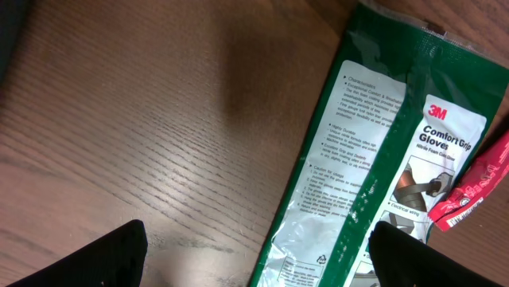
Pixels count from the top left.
- range to the red crinkled plastic snack packet from gripper tips: 21 cm
